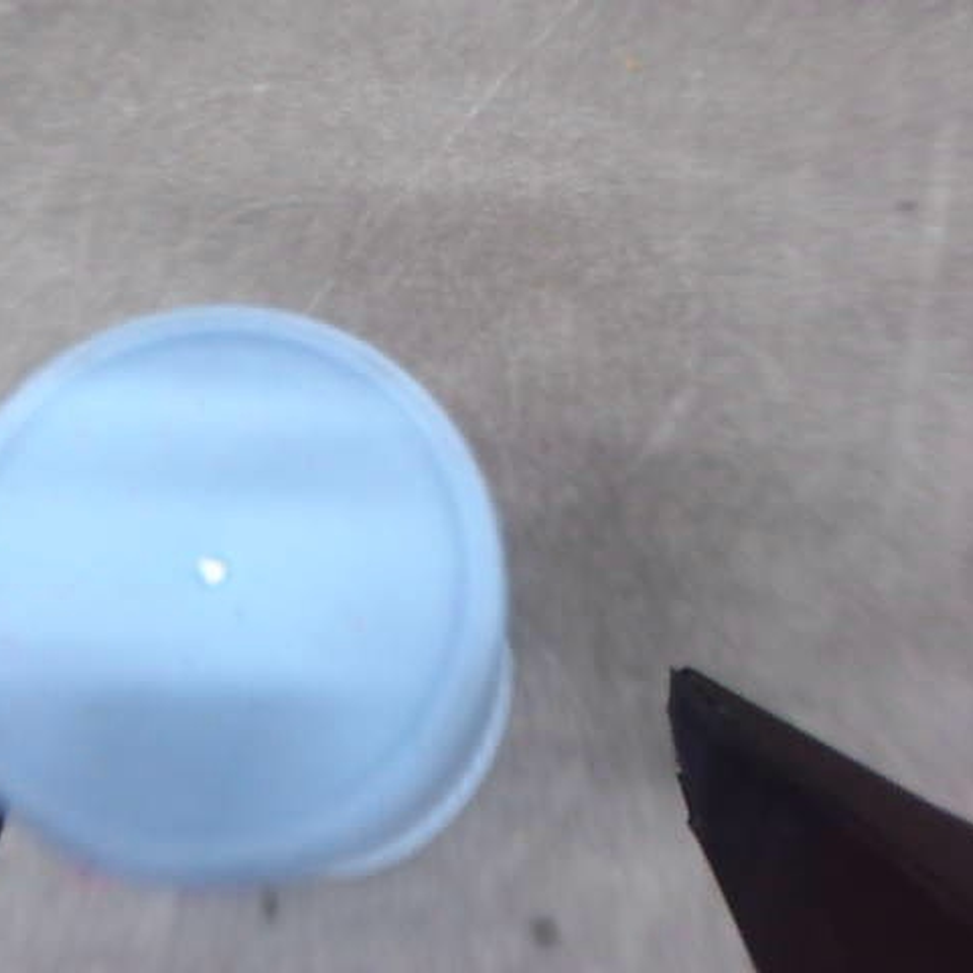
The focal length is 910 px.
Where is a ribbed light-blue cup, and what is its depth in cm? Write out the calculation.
Location: (215, 576)
Opposite edges: (194, 309), (228, 882)
Span in the image = sqrt((228 - 194)^2 + (882 - 309)^2) = 574 px
Physical span ≈ 6.0 cm
Depth = focal length * physical span / span in the image = 910 * 6.0 / 574 = 9.5 cm
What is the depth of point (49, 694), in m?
0.092
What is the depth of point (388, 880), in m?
0.186
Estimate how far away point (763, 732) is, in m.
0.106
